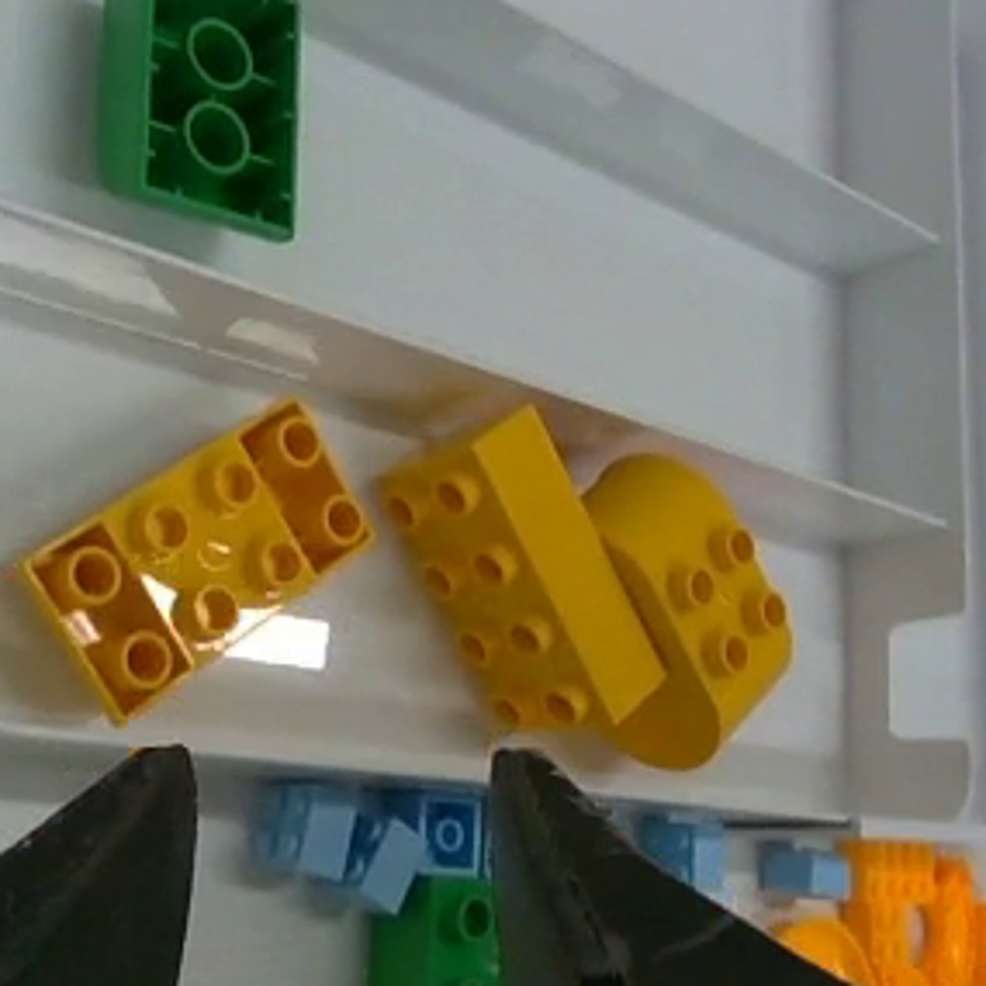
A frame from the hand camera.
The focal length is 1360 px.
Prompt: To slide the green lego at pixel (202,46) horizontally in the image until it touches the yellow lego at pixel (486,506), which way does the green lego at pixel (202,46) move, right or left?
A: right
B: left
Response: A: right

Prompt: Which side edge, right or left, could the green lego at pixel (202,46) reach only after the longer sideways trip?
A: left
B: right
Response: B: right

